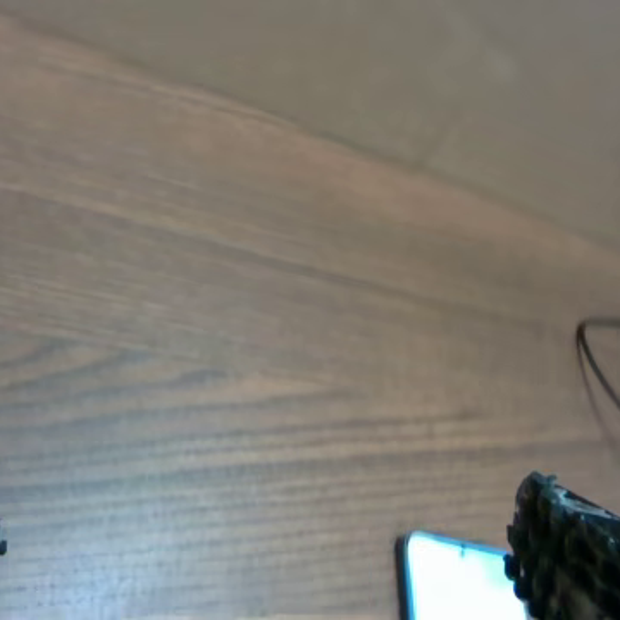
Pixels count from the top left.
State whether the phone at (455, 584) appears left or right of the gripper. right
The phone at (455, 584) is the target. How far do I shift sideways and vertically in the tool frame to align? 10.0 centimeters to the right; 17.7 centimeters down
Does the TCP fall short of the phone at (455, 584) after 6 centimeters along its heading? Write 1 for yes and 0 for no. 1
